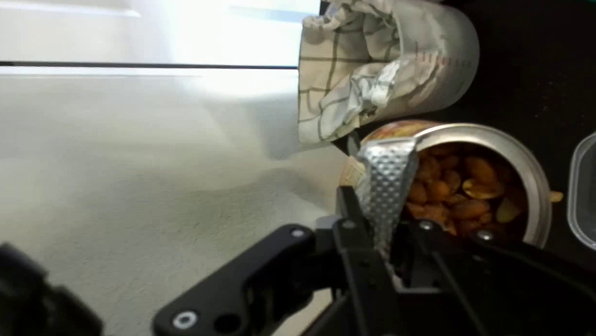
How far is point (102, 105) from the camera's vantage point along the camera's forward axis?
647 mm

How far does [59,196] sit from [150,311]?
205 millimetres

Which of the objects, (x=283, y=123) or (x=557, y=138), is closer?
(x=557, y=138)

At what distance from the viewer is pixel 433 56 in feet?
0.987

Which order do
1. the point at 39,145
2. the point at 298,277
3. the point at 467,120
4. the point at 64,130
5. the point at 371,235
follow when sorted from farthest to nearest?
the point at 64,130, the point at 39,145, the point at 467,120, the point at 371,235, the point at 298,277

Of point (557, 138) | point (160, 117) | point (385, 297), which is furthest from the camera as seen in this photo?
point (160, 117)

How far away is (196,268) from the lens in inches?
12.79

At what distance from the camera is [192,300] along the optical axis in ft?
0.291

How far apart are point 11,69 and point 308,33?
2.348 ft

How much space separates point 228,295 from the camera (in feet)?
0.298

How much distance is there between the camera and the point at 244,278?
97mm

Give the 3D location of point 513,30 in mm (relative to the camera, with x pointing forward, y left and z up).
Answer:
(317, -193, 123)

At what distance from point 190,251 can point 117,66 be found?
0.683 metres

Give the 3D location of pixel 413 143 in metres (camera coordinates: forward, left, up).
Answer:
(0.142, -0.046, 0.010)

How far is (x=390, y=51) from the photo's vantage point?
336 mm

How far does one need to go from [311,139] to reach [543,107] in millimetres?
207

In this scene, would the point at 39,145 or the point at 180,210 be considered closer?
the point at 180,210

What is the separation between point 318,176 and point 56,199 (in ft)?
1.041

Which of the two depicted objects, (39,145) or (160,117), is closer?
(39,145)

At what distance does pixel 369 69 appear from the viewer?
1.063 ft

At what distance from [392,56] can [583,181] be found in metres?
0.184

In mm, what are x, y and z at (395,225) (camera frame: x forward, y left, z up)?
(138, -38, -23)

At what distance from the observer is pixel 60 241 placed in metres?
0.334
